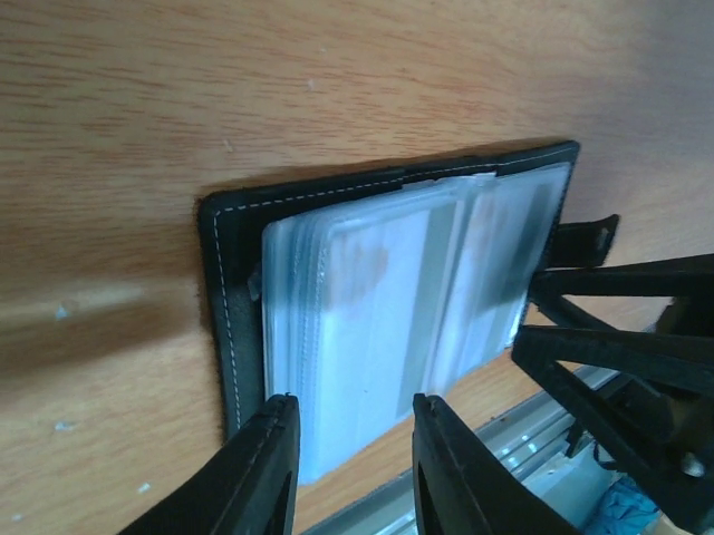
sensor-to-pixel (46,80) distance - 2.7 inches
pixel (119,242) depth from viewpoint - 3.4 inches
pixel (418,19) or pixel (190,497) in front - Pixel (190,497)
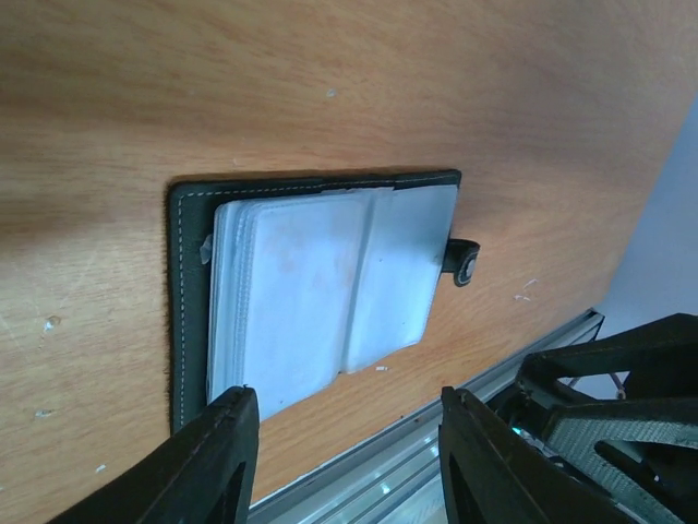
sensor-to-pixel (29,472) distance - 5.1 inches
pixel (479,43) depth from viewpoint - 7.9 inches
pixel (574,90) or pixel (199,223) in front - Pixel (199,223)
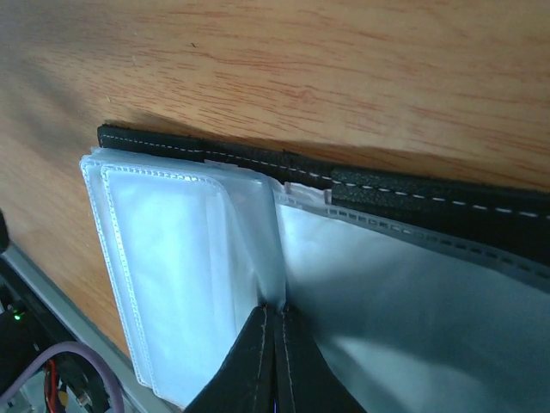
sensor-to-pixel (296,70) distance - 2.7 inches
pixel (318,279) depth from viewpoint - 3.0 inches
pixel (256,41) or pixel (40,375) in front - Pixel (256,41)
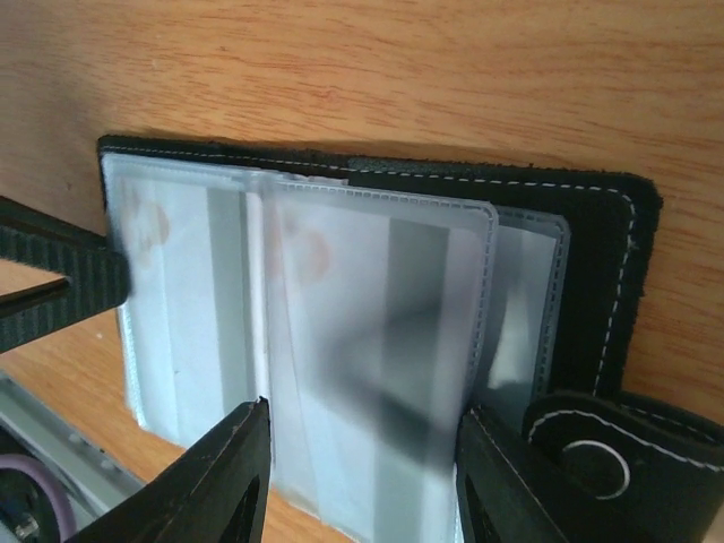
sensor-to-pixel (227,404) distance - 5.2 inches
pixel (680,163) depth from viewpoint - 2.8 inches
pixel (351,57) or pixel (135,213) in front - Pixel (351,57)
